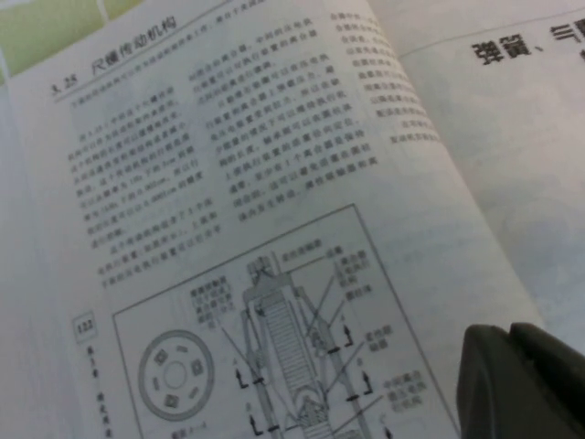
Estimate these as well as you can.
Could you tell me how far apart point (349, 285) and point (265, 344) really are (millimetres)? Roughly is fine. 33
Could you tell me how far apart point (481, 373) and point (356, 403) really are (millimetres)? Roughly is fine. 75
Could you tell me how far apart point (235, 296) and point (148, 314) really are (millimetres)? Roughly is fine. 33
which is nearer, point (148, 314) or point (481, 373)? point (481, 373)
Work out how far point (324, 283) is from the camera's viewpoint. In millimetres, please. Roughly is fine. 178
